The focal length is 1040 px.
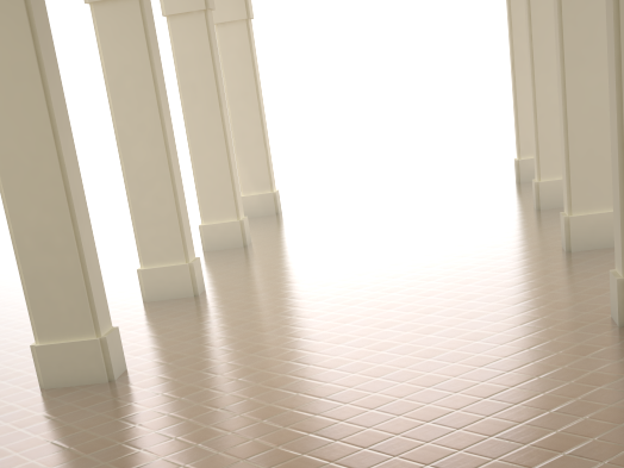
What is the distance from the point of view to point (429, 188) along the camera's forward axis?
71.0 ft

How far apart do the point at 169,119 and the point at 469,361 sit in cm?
618

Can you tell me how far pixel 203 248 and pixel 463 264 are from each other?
5651mm

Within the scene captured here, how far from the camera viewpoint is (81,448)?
781 centimetres

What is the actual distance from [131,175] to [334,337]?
432 cm

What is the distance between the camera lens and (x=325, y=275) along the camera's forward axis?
13.6m

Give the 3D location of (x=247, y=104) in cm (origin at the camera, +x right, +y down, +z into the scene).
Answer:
(-123, -239, 2080)

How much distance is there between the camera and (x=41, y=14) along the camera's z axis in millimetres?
9524

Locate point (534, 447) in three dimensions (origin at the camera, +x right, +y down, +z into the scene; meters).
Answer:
(1.42, 1.34, 6.55)

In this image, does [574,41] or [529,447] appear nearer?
[529,447]

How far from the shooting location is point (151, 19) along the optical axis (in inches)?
525

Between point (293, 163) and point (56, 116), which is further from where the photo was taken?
point (293, 163)

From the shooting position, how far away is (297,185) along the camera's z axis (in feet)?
86.6

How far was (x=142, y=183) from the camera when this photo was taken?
43.8ft

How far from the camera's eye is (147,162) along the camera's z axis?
1331 centimetres

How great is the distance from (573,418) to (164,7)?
37.9ft

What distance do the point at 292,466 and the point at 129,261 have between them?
11093 mm

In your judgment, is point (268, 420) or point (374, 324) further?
point (374, 324)

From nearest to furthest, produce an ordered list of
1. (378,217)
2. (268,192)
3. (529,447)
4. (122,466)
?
1. (529,447)
2. (122,466)
3. (378,217)
4. (268,192)

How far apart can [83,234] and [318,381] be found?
2627 millimetres

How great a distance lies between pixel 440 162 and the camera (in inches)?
1060

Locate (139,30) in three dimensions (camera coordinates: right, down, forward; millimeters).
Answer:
(-2027, -2330, 13086)

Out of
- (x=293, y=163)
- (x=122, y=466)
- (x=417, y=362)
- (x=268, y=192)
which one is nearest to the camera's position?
(x=122, y=466)
